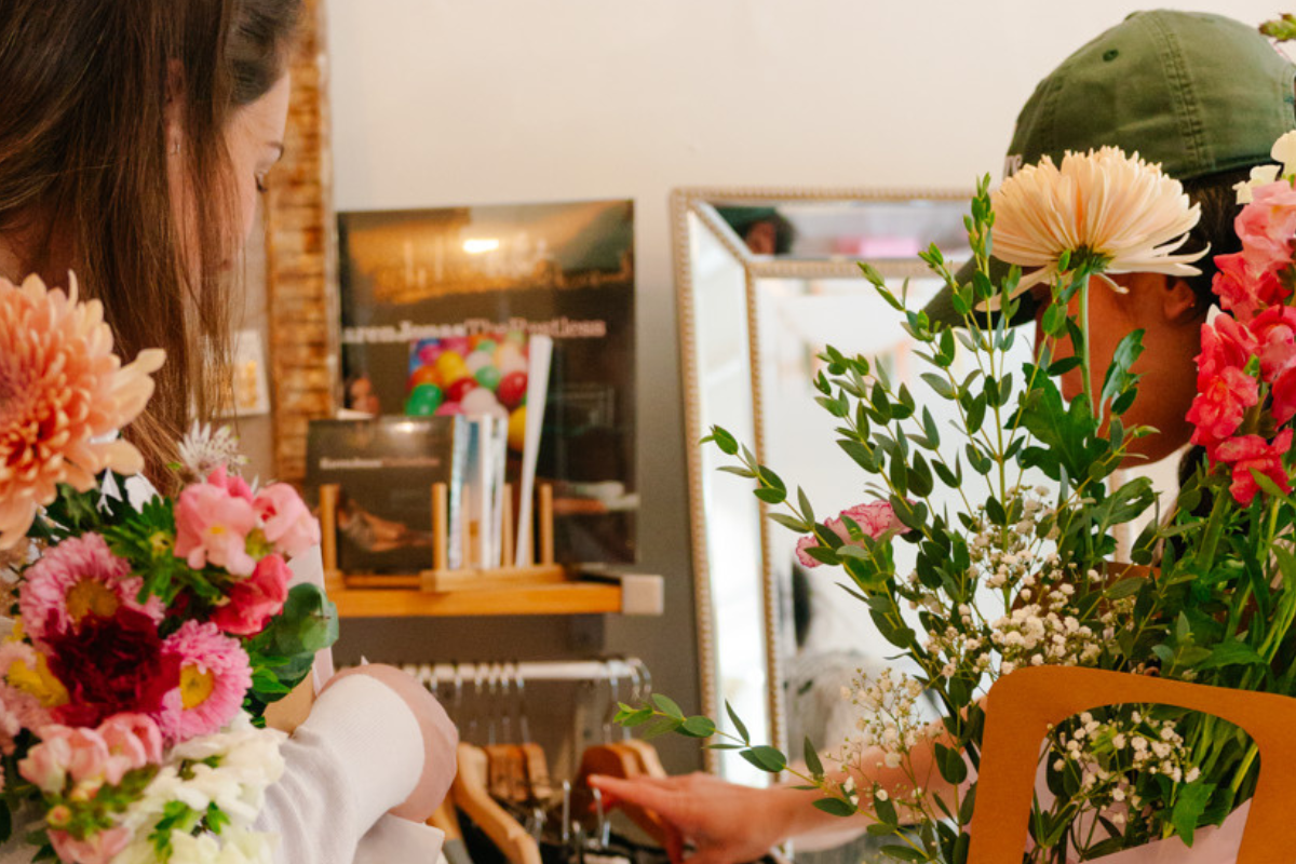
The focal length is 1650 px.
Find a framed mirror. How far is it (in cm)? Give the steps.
Pixel: (766, 404)
Edges: (753, 780), (805, 192)
Apparent size = sqrt((805 - 753)**2 + (780 - 192)**2) = 590 px
Real size ~ 77.6 cm
Distance from the camera = focal length * real size / apparent size = 1650 * 77.6 / 590 = 217.0 cm
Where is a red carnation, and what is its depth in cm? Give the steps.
Pixel: (111, 667)
Edges: (53, 709), (161, 648)
Apparent size = sqrt((161 - 53)**2 + (709 - 648)**2) = 124 px
Real size ~ 5.3 cm
Distance from the camera = focal length * real size / apparent size = 1650 * 5.3 / 124 = 70.5 cm
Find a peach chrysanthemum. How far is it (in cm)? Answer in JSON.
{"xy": [1, 406], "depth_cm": 67.4}
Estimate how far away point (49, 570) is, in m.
0.706
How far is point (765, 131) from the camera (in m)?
2.357
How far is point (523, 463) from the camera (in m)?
2.100
